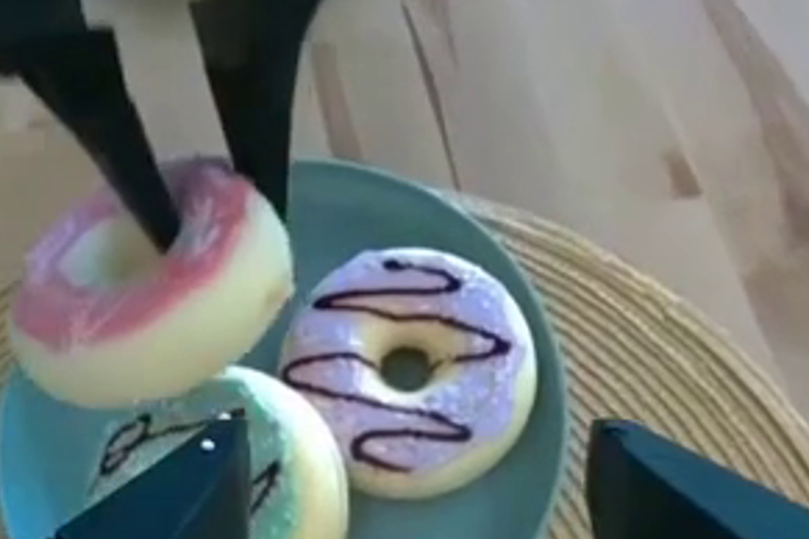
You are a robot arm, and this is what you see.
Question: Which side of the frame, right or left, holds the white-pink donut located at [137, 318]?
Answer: left

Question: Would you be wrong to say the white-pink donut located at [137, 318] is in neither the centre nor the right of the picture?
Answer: no

